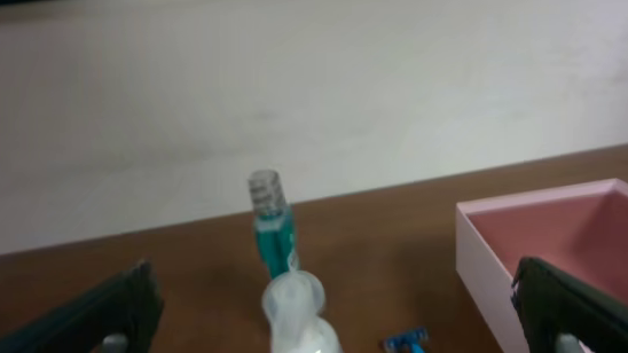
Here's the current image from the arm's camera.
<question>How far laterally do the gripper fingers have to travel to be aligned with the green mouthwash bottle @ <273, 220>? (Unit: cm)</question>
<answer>left by 6.5</answer>
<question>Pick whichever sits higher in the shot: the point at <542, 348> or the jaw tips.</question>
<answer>the jaw tips</answer>
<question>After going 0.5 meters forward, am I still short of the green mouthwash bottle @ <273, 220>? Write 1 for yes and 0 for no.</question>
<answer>0</answer>
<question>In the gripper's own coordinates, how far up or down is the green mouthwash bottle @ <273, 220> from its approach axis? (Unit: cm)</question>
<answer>down by 14.8</answer>
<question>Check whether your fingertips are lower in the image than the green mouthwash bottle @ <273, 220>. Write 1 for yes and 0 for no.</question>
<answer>1</answer>
